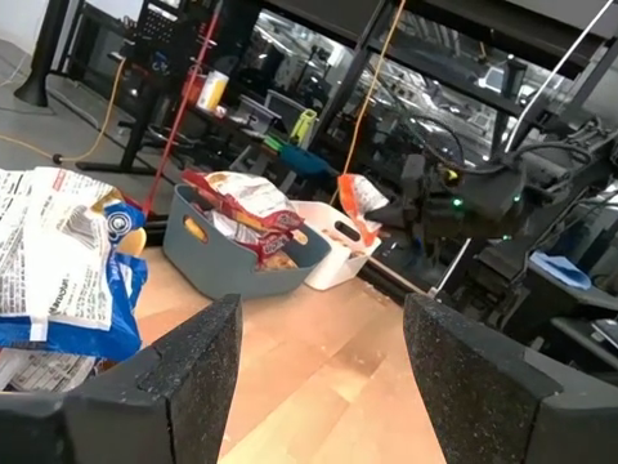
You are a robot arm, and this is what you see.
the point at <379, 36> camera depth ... 319.4cm
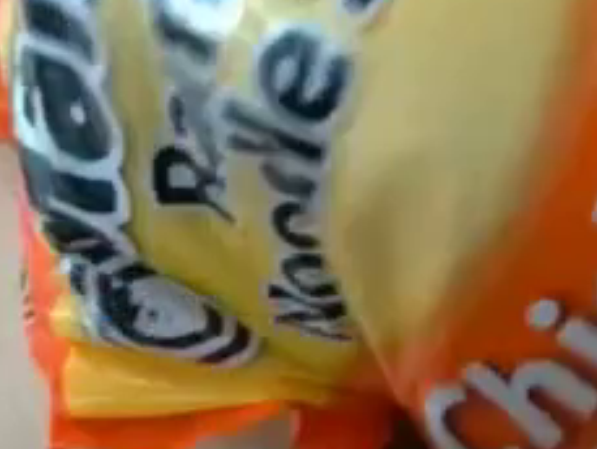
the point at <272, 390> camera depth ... 8.9cm
